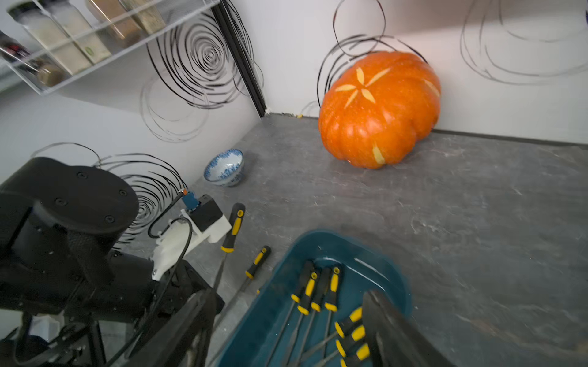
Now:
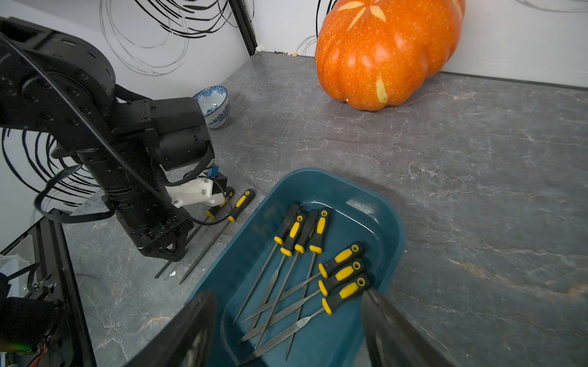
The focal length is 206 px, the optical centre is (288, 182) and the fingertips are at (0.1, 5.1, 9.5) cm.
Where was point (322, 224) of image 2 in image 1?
[335, 281]
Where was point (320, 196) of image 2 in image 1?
[331, 253]
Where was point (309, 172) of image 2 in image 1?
[320, 233]
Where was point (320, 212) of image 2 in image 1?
[333, 268]
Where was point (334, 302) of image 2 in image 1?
[352, 364]
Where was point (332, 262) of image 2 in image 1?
[347, 321]
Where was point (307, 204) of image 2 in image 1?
[320, 261]
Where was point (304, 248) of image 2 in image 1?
[320, 306]
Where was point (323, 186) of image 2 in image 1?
[333, 244]
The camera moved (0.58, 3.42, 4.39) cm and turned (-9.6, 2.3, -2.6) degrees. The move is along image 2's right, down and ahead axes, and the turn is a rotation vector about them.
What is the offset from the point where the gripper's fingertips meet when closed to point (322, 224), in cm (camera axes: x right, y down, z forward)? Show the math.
In image 1: (335, 281)
Lens distortion: small, but non-square pixels can throw off triangulation
Depth ~ 28.6 cm
Right of the camera ~ 4.7 cm
Down from the camera ~ 5.4 cm
Offset = (right, down, depth) - fingertips = (4.7, 5.4, 28.6) - (0.1, 5.1, 9.5) = (4.6, 0.3, 19.1) cm
If I closed now, would that point be between the fingertips? no
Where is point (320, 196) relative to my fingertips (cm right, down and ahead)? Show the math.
In image 1: (331, 253)
Lens distortion: small, but non-square pixels can throw off triangulation
Depth ~ 30.8 cm
Right of the camera ~ 4.9 cm
Down from the camera ~ 1.9 cm
Offset = (right, down, depth) - fingertips = (4.9, 1.9, 30.8) - (0.1, 5.1, 9.5) = (4.8, -3.2, 21.3) cm
If I closed now, would that point be between the fingertips? no
